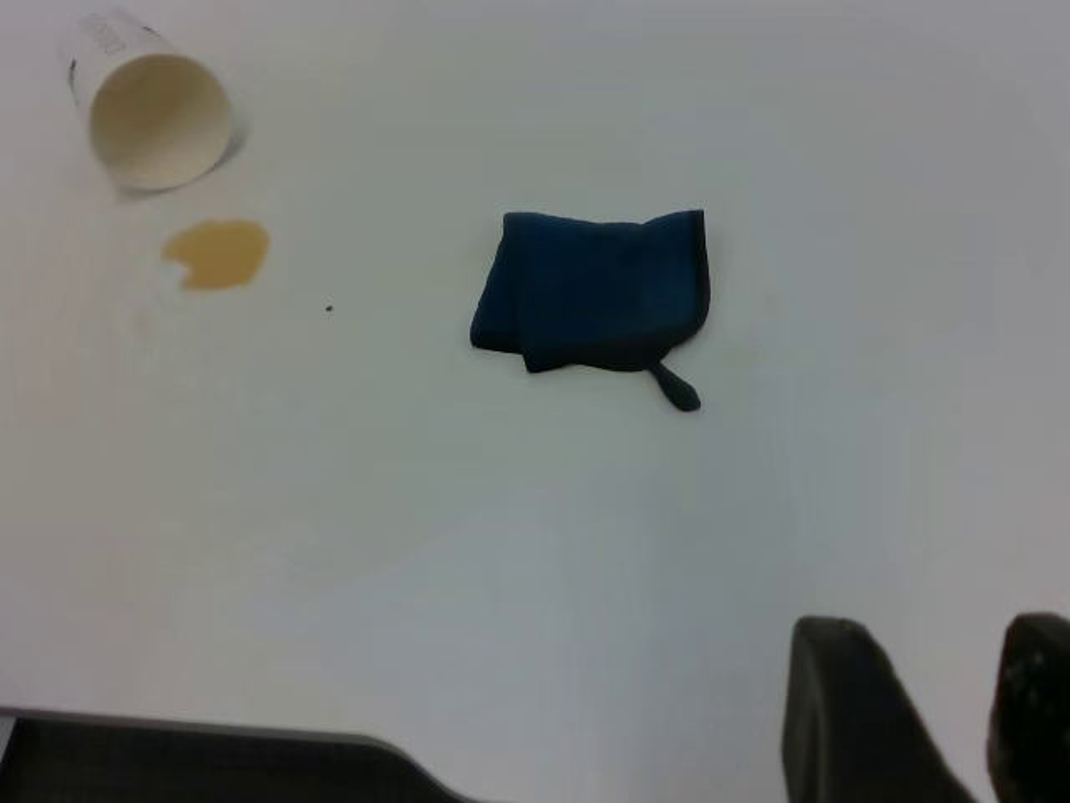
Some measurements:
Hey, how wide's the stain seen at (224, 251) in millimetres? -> roughly 65 millimetres
